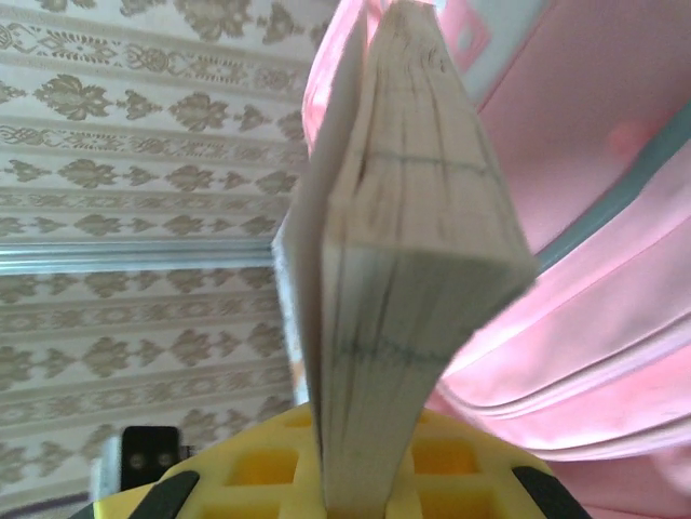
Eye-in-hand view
From the camera, how far is pixel (x=36, y=295)? [cm] Digits only.
Answer:
69.8
Taking depth into account, what's the distance between pixel (x=36, y=295) and pixel (x=3, y=134)? [cm] Digits only.
Answer:
31.6
Please report the distance between the lens and pixel (x=209, y=120). [cm] Digits only.
Answer:
53.9
depth of pixel (x=103, y=203)
[cm] Digits only.
Answer:
64.8
Tell me the distance between the camera and pixel (x=471, y=380). [cm] Digits only.
Answer:
24.5
Please identify which of pixel (x=549, y=130) and pixel (x=3, y=134) is nearest the camera.
Answer:
pixel (x=549, y=130)
